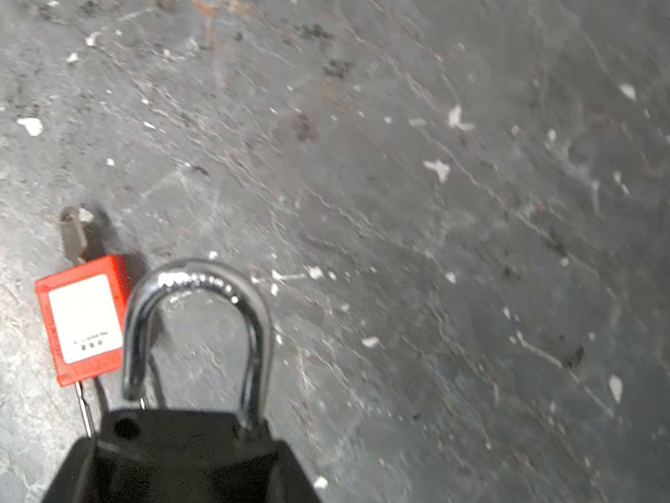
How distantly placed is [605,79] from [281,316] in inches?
7.08

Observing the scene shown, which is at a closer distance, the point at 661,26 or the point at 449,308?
the point at 449,308

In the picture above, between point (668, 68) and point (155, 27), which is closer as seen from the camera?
point (155, 27)

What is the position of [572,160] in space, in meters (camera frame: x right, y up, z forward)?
(0.100, 0.041, 0.256)

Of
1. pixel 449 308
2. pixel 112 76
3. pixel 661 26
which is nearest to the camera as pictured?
pixel 112 76

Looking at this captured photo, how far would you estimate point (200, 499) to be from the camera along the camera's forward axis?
8.4 cm

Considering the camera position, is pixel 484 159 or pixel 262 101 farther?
pixel 484 159

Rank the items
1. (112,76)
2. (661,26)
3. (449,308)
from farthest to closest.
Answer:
(661,26) → (449,308) → (112,76)

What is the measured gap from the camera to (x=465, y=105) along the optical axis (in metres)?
0.246

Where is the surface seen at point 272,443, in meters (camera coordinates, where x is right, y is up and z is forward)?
(-0.012, -0.033, 0.093)

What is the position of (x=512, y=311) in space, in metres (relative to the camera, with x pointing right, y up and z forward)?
(0.072, -0.023, 0.249)

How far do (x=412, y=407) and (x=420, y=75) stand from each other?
142mm

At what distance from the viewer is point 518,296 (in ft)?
0.821

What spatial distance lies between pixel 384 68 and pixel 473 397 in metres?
0.144

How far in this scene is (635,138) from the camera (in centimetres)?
26.2

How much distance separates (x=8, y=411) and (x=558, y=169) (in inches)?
10.84

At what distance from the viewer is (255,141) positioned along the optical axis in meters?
0.224

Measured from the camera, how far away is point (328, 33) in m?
0.232

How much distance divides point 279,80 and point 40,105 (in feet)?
0.395

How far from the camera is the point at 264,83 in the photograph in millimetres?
225

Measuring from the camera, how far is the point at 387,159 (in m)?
0.238

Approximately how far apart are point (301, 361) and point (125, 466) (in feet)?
0.494

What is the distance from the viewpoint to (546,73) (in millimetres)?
254
